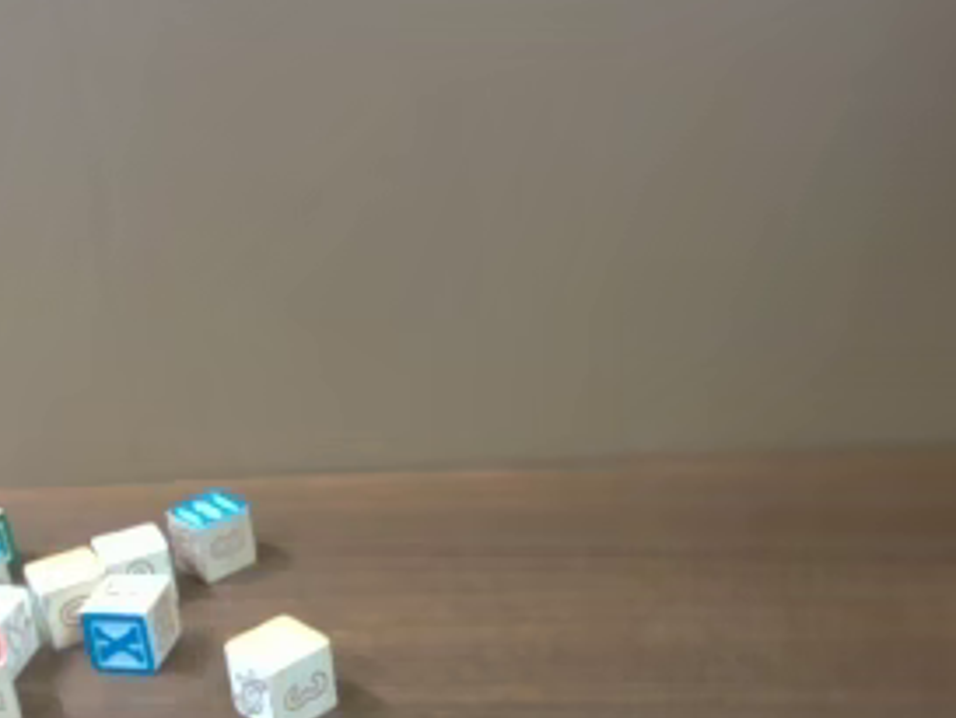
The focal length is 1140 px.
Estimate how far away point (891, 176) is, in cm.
54.5
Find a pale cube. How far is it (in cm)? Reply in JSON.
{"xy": [131, 611], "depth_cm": 45.7}
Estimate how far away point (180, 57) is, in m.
0.551
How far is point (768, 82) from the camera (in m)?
0.531
